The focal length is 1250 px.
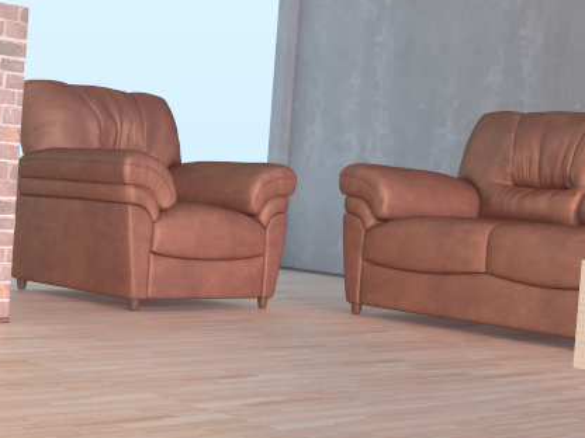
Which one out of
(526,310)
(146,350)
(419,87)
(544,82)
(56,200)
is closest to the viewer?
(146,350)

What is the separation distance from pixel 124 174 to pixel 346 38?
3.39 m

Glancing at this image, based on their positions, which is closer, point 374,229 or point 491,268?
point 491,268

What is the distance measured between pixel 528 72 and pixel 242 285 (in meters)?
2.48

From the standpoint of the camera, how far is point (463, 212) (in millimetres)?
5612

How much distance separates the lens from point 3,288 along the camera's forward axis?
413 centimetres

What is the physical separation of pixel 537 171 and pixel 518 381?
205 centimetres

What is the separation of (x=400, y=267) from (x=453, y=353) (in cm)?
95

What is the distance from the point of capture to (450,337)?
15.6 ft

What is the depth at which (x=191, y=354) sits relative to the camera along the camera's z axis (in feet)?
12.2

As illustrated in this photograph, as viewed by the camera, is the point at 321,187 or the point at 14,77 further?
the point at 321,187

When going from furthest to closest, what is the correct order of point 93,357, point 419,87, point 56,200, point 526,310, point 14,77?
point 419,87 > point 56,200 > point 526,310 > point 14,77 > point 93,357

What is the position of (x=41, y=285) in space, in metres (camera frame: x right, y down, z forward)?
(-1.14, 0.30, 5.62)

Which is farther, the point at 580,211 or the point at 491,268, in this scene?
the point at 580,211

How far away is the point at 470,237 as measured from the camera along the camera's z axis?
16.2 feet

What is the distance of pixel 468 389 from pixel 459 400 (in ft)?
0.72

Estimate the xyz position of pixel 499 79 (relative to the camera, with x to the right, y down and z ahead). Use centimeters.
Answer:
(115, -78, 699)

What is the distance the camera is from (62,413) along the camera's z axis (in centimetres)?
265

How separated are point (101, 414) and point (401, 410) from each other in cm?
76

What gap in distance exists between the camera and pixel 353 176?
537 centimetres

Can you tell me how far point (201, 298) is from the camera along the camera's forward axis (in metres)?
5.05

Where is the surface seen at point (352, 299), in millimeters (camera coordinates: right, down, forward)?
(256, 348, 5366)

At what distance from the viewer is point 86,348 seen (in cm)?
367
